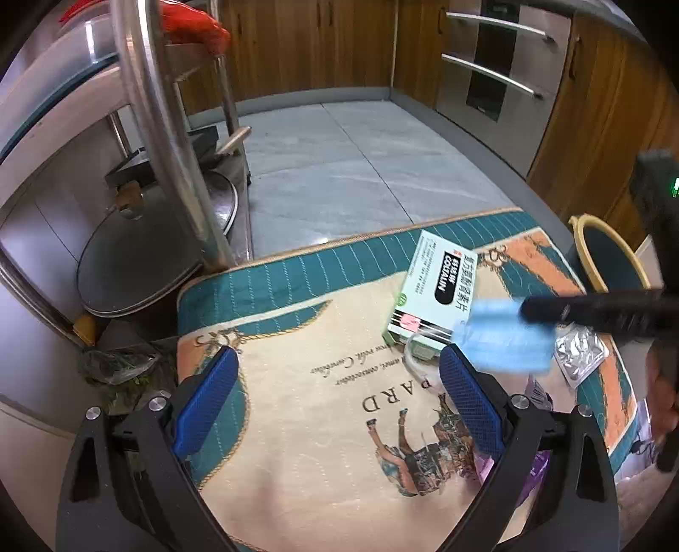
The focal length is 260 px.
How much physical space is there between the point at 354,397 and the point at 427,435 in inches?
2.77

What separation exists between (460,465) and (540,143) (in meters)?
0.846

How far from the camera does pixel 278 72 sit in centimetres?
104.4

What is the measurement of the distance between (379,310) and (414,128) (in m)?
1.168

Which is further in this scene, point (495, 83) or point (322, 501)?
point (495, 83)

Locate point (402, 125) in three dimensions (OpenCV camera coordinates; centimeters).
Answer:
(32.1, -73.7, 107.2)

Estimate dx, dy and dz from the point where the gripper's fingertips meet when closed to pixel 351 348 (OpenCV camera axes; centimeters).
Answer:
(1.3, 2.5, 9.0)

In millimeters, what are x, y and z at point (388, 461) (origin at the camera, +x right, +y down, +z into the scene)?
(41, 141, 163)

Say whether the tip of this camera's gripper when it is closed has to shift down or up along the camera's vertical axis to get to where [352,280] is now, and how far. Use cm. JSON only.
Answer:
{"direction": "up", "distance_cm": 3.3}

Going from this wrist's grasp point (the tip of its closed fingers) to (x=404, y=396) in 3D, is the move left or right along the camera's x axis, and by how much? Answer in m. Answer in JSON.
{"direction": "right", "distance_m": 0.057}

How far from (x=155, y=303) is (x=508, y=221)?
0.485 metres

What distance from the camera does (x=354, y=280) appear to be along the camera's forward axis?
0.260m

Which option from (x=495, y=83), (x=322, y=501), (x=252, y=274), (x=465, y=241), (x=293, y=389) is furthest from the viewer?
(x=495, y=83)

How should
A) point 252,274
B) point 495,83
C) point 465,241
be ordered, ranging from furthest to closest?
point 495,83
point 465,241
point 252,274

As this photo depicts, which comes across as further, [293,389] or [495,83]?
[495,83]

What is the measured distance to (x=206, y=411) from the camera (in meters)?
0.076

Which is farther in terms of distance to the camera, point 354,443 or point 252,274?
point 252,274

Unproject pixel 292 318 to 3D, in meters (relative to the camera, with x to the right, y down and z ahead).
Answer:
(-0.040, 0.036, 0.235)

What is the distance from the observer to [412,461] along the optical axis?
162mm

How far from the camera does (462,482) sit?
0.145 meters

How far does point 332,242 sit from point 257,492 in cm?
25.8

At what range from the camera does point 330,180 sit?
768 millimetres

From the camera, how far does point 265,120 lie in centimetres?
112.8

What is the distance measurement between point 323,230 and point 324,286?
15.86 inches

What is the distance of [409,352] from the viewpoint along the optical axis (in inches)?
8.59

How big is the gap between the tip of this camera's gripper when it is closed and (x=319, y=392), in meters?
0.089

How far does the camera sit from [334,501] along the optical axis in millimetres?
143
